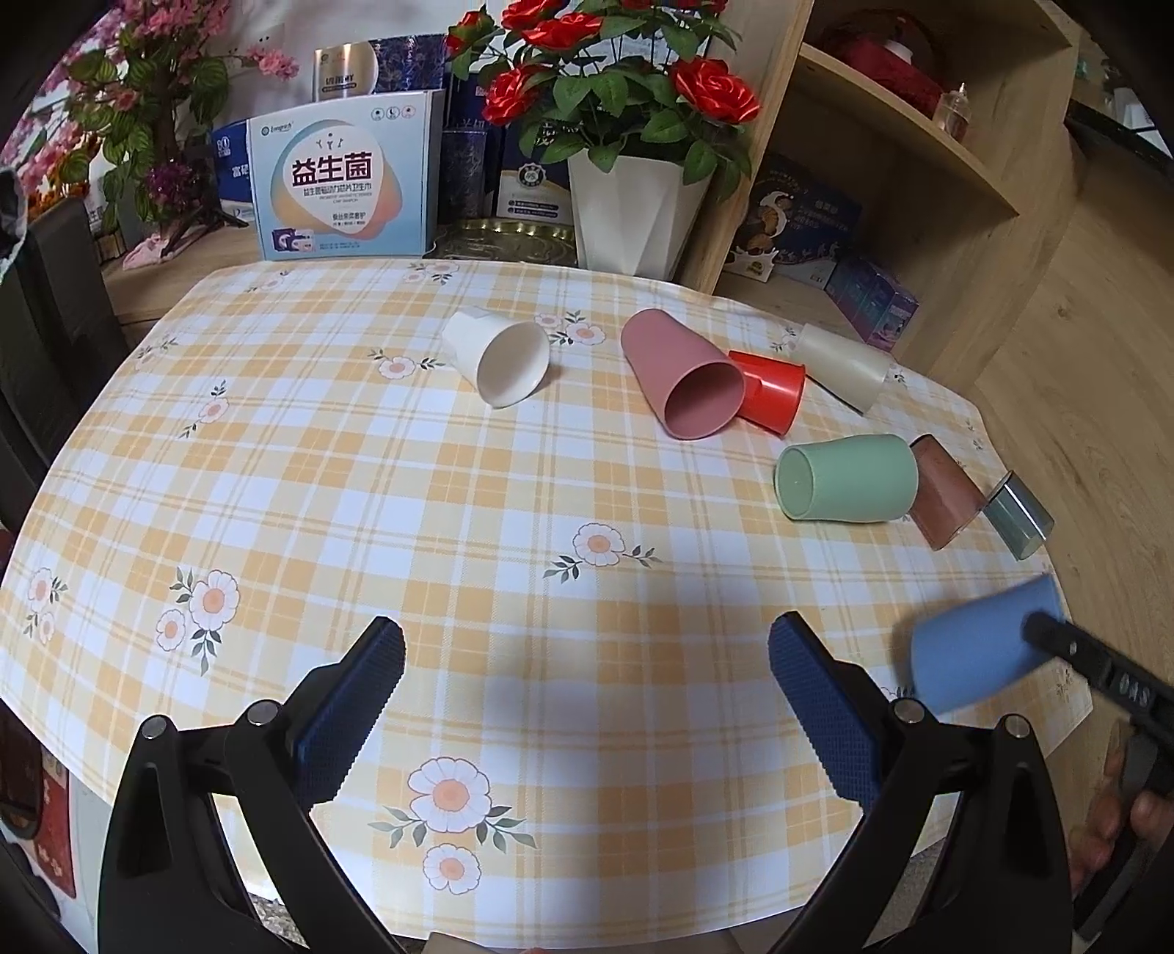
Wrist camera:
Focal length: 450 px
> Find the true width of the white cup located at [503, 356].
I'd put it at 6cm.
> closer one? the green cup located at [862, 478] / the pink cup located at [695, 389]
Going with the green cup.
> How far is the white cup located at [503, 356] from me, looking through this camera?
The white cup located at [503, 356] sits about 31cm away.
